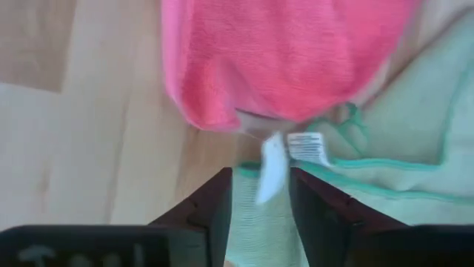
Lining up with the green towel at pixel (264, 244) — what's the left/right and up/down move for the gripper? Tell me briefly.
Translate 1.0 cm to the right and 9.7 cm down.

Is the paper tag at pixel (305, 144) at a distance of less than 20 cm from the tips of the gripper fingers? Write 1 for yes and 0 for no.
1

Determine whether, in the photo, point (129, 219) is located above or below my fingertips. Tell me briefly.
In the photo, point (129, 219) is below the fingertips.

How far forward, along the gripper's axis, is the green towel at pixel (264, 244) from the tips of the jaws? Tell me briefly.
5.6 cm forward.

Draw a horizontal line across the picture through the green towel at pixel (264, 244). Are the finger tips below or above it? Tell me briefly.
In the picture, the finger tips are above the green towel at pixel (264, 244).

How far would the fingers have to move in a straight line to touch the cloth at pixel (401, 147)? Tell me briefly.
roughly 19.2 cm

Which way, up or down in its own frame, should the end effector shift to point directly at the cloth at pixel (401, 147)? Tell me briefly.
Go down.

